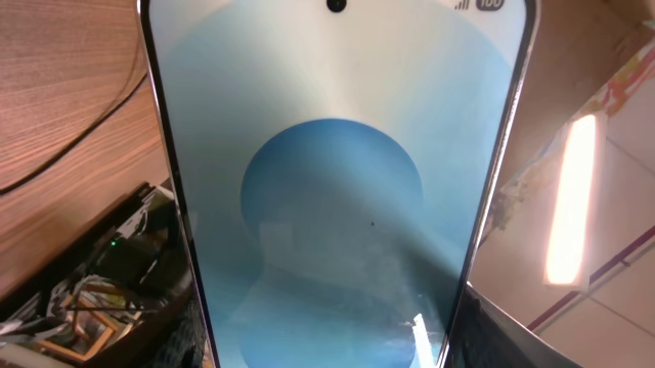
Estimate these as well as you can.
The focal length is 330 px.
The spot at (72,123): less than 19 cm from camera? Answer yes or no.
No.
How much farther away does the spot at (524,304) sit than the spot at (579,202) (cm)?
42.0
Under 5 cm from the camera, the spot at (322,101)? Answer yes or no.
No.
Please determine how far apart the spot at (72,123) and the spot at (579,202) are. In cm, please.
268.4
